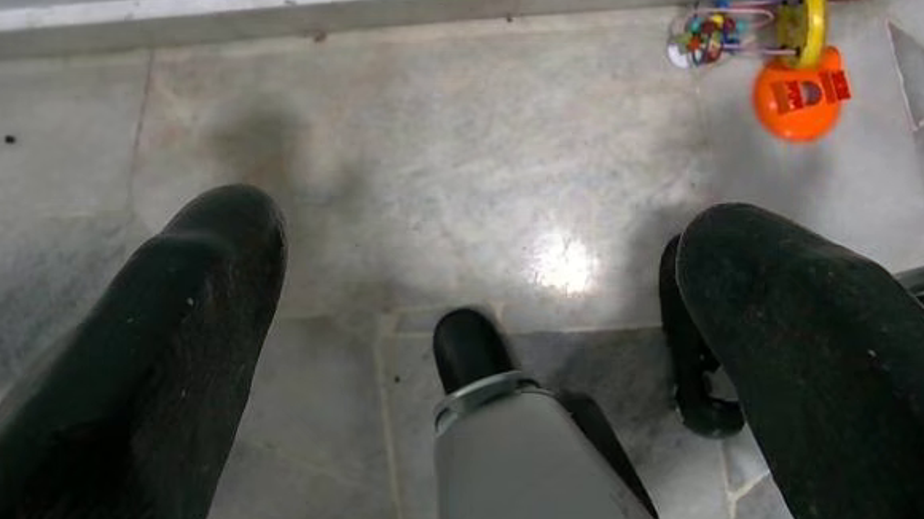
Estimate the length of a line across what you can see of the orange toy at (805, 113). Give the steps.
Actual span ≈ 7.4 cm
Opposite edges: (795, 68), (811, 140)
Span in the image = √((811 - 795)² + (140 - 68)²) = 74 px
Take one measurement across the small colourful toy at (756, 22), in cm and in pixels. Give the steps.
Actual span ≈ 13.9 cm
Opposite edges: (674, 22), (826, 22)
Span in the image = 826 - 674 = 152 px
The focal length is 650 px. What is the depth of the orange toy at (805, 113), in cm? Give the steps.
Depth = focal length × actual span / span in the image = 650 × 7.4 / 74 = 65.0 cm
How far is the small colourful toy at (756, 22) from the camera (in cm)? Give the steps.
Depth = focal length × actual span / span in the image = 650 × 13.9 / 152 = 59.4 cm
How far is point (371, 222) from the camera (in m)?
0.664
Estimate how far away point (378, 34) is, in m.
0.678
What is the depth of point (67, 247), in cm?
67.0
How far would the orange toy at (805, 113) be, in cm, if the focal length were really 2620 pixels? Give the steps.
Depth = focal length × actual span / span in the image = 2620 × 7.4 / 74 = 262.0 cm
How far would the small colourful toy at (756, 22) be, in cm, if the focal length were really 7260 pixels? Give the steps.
Depth = focal length × actual span / span in the image = 7260 × 13.9 / 152 = 663.9 cm
